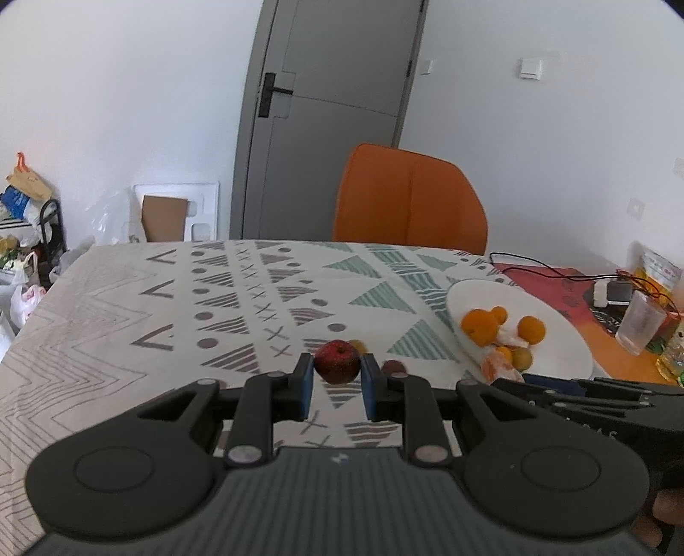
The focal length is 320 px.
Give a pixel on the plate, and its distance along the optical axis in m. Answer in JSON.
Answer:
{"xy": [560, 338], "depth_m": 0.338}

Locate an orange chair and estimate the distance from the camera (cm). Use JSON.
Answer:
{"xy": [411, 203], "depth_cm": 83.0}

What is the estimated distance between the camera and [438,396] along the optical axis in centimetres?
9.6

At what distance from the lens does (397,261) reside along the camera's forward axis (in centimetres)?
49.6

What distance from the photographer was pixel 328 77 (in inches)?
54.00

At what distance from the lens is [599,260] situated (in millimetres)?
701

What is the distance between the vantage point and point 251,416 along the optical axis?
7.4 cm

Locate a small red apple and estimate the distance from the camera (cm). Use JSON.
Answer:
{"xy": [337, 362], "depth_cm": 13.4}

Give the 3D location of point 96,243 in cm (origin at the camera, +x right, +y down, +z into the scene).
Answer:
(-114.2, -19.8, 117.4)

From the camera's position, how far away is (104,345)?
0.738ft

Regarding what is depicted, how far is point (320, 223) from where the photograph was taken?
178.9 centimetres

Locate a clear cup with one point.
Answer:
[640,323]

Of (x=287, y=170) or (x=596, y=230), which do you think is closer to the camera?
(x=596, y=230)

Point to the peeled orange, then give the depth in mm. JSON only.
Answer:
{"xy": [498, 370], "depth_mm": 199}

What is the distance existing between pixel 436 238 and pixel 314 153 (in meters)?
0.99

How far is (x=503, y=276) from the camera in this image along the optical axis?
1.652 ft

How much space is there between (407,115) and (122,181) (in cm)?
156.9

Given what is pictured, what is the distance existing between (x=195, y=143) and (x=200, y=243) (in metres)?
1.21

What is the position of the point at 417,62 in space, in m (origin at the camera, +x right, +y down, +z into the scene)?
(0.442, -1.257, 1.435)

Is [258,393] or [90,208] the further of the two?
[90,208]

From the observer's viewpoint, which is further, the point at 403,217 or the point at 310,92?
the point at 310,92

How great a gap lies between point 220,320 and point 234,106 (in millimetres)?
1416
